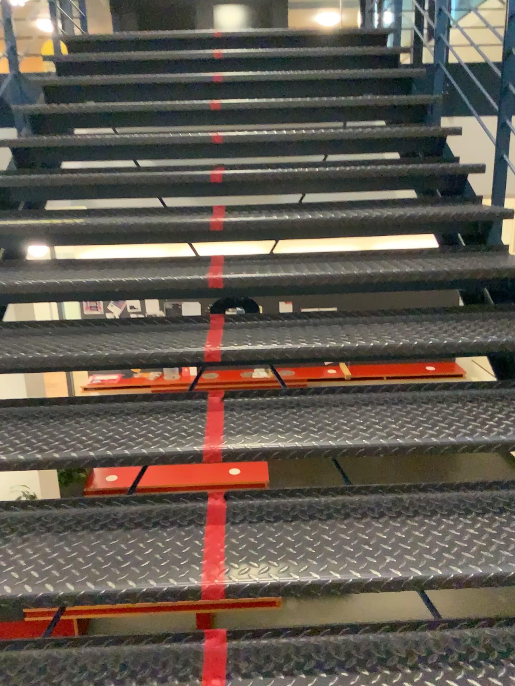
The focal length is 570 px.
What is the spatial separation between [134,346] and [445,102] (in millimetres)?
2137

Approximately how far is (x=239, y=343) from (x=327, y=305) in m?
0.45

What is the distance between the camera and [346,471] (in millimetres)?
1488

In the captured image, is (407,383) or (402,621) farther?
(407,383)

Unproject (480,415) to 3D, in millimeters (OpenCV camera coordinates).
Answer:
(612, 219, 1555)

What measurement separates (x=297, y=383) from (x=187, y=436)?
41 centimetres

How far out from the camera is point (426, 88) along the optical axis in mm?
2992

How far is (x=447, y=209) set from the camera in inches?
90.9

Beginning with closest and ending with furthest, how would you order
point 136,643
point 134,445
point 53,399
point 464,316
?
point 136,643
point 134,445
point 53,399
point 464,316

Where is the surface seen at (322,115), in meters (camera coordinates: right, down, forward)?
(0.33, -1.10, 2.85)

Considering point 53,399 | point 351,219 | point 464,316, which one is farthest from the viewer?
point 351,219

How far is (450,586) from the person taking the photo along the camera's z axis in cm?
125

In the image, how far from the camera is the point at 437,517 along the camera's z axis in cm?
141

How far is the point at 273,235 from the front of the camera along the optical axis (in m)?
2.31

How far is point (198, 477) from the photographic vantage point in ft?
4.97

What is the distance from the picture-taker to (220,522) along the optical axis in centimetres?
139

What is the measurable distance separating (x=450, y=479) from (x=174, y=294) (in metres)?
1.09

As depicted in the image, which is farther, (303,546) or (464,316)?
(464,316)

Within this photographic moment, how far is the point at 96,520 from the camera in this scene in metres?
1.44

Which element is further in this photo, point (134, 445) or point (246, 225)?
point (246, 225)

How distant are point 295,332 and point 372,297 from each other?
1.36 ft

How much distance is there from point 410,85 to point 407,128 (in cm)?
38

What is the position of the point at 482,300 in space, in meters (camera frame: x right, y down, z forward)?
(0.81, -0.13, 2.05)
